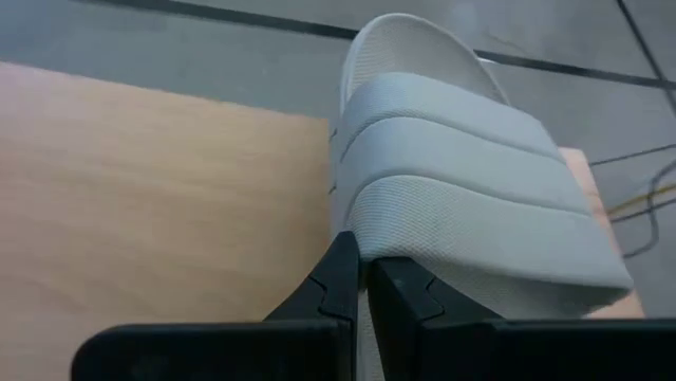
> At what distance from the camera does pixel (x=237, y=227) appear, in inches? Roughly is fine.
10 in
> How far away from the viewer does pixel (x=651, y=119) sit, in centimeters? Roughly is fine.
177 cm
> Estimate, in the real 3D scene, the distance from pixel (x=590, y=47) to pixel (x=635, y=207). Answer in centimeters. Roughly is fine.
102 cm
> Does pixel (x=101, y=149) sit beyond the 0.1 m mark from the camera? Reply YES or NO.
YES
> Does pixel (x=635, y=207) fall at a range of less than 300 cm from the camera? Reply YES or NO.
YES
